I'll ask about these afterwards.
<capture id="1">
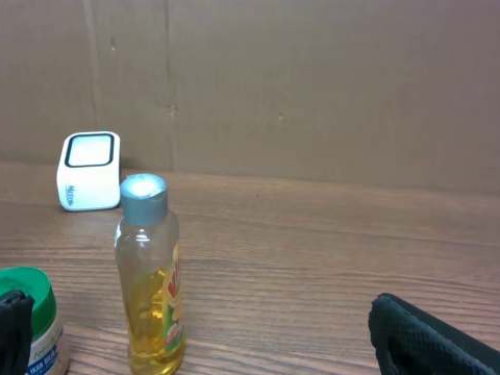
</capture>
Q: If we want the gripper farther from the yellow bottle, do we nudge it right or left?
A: Right.
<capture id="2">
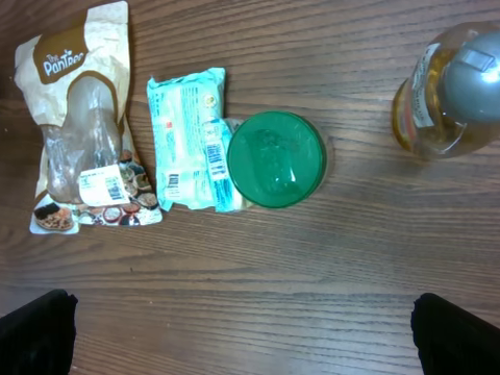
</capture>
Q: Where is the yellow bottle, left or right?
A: Right.
